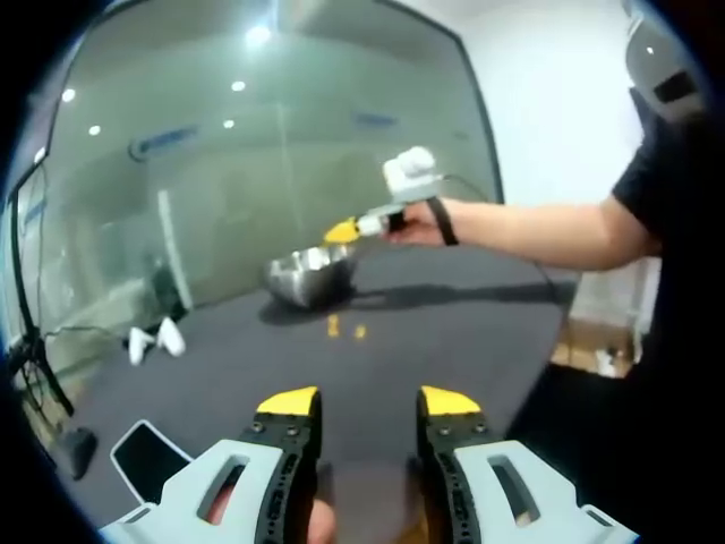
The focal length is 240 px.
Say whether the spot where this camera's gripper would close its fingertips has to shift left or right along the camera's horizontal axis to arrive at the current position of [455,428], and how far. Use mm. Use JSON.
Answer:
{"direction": "right", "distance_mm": 34}

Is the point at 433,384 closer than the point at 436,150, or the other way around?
the point at 433,384

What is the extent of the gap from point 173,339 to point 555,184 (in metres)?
1.915

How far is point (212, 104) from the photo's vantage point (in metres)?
0.491

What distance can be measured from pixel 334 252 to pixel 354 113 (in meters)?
0.631

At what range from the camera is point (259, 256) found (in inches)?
27.73

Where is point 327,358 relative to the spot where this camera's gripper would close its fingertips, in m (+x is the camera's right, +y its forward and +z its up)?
(-0.049, 0.160, -0.054)

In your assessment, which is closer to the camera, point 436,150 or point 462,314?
point 462,314

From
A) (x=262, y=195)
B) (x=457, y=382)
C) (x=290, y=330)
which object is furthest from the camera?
(x=262, y=195)

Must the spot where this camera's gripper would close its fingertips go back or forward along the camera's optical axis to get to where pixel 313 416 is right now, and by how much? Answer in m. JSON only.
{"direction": "back", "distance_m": 0.040}

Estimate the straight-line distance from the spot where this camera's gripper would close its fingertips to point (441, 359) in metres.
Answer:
0.151

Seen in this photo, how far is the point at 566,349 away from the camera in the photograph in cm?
87.2

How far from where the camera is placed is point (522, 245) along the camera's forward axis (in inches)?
10.94

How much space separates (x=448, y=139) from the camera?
110.6 cm

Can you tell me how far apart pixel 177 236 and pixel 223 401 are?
576 mm

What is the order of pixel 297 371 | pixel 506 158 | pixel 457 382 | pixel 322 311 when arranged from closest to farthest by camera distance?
pixel 457 382 → pixel 297 371 → pixel 322 311 → pixel 506 158

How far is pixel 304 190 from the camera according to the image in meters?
0.746

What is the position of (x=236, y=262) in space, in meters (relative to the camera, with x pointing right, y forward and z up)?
(-0.413, 0.662, 0.037)

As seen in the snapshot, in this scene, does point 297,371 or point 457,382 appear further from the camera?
point 297,371

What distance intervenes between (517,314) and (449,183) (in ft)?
3.359

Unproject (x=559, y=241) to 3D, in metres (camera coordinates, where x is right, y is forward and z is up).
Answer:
(0.251, 0.244, 0.043)

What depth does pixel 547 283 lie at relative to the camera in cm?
35.3

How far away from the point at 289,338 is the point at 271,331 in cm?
5.2

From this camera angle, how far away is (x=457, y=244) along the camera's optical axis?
1.121 ft

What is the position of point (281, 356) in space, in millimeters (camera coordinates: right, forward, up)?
(-120, 300, -112)

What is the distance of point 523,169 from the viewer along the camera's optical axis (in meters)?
1.287

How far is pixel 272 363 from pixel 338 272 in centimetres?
18.5
